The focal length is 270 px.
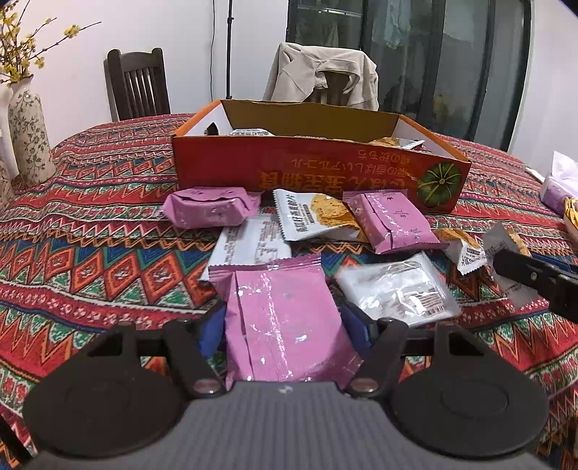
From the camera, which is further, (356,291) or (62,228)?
(62,228)

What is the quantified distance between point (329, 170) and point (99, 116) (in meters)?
0.77

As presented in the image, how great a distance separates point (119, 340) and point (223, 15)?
1873 mm

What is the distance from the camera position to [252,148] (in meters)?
0.24

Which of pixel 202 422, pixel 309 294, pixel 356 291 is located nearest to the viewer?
pixel 202 422

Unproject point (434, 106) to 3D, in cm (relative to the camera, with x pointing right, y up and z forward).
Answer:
(128.6, 116.5, 187.2)

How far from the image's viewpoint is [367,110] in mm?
418

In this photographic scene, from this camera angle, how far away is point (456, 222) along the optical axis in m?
0.28

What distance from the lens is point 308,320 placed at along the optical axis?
0.438 ft

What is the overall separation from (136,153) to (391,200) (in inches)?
15.45

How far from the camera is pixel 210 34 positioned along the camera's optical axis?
1.27m

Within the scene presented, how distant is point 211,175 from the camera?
0.839ft

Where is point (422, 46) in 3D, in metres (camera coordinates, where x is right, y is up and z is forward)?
(1.196, 1.711, 1.684)

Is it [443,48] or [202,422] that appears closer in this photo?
[202,422]

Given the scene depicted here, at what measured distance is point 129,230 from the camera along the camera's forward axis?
0.23 meters

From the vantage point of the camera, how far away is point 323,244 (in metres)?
0.23

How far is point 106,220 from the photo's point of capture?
0.24 m

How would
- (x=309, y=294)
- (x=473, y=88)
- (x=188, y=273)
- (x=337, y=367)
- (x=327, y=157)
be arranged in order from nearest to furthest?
1. (x=337, y=367)
2. (x=309, y=294)
3. (x=188, y=273)
4. (x=327, y=157)
5. (x=473, y=88)

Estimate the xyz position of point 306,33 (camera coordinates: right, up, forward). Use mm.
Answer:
(155, 1590, 1615)

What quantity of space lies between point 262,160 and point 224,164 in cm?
3.7

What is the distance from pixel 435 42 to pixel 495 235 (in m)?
2.27

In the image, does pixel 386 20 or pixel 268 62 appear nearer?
pixel 268 62

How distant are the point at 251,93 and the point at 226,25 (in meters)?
0.53
